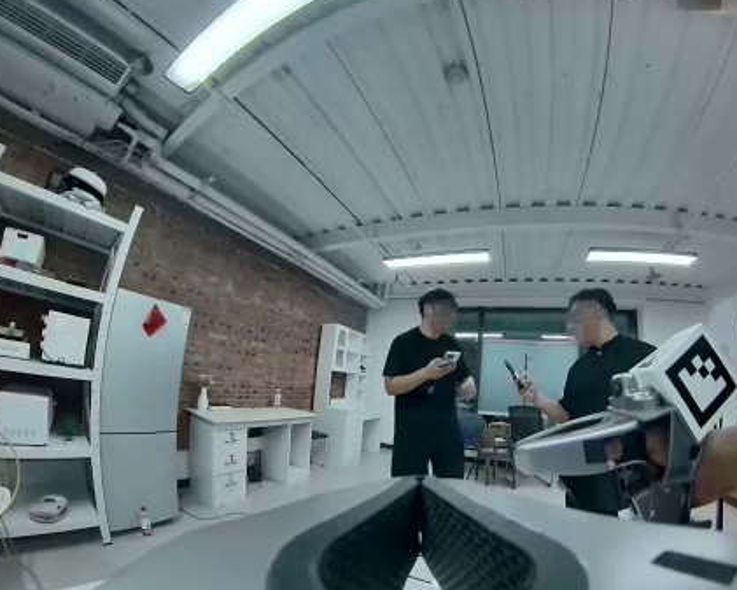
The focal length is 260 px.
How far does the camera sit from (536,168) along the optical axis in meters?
1.830

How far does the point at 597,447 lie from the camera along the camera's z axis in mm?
115

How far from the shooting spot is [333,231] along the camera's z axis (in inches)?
131.58

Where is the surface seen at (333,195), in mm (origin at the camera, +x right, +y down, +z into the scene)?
(-359, -1001, 2680)

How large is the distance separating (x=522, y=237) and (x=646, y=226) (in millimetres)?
1322

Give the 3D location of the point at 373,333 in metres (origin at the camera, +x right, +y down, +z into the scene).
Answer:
(0.085, 0.671, 4.624)

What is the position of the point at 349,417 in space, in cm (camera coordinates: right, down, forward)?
(-28.0, 153.8, 312.4)

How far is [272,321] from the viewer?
315.9 cm

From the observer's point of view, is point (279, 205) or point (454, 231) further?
point (279, 205)

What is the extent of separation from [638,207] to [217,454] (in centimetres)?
427.5

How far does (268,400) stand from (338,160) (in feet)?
8.714

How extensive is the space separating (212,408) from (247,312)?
1.079 meters

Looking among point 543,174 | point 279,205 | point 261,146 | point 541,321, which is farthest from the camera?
point 541,321

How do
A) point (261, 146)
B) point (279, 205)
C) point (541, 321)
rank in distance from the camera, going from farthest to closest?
1. point (541, 321)
2. point (279, 205)
3. point (261, 146)

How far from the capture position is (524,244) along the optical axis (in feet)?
9.482

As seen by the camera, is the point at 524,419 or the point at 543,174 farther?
the point at 524,419

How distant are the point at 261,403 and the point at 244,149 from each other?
102.20 inches

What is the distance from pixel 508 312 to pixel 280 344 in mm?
3546

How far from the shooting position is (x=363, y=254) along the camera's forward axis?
3.842m

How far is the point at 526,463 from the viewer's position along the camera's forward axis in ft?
0.456

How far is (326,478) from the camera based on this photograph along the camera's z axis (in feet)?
8.351

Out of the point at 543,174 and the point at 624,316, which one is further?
the point at 624,316

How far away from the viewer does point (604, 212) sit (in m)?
1.851
